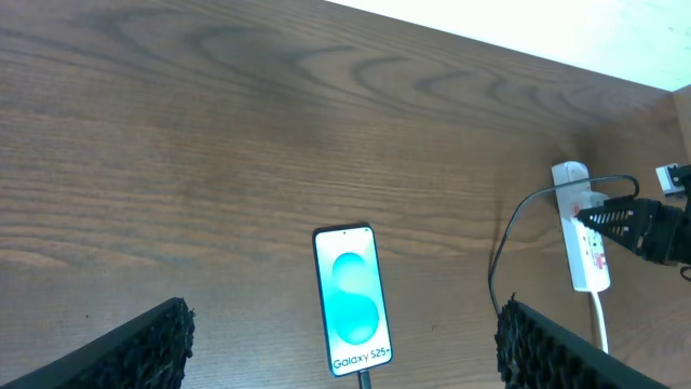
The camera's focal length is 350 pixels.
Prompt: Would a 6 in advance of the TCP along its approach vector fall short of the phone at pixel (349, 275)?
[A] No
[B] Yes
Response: B

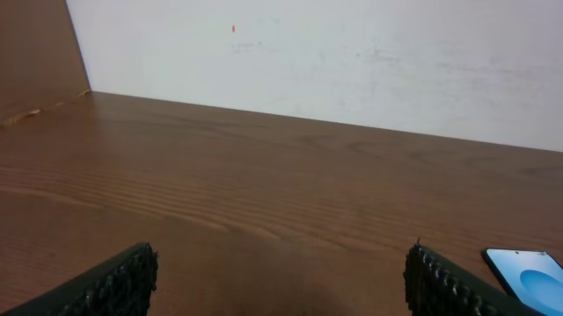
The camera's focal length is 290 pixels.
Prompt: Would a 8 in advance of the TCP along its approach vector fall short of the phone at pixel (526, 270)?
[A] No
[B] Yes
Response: A

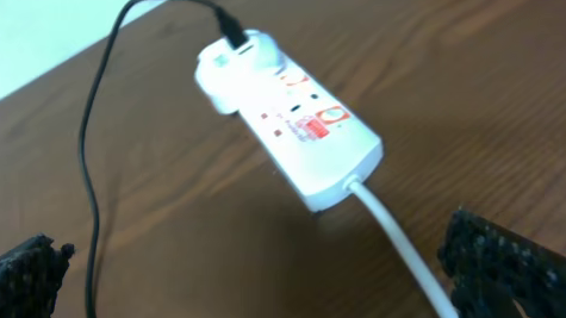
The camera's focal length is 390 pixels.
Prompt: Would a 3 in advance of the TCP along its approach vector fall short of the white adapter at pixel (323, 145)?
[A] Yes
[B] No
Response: A

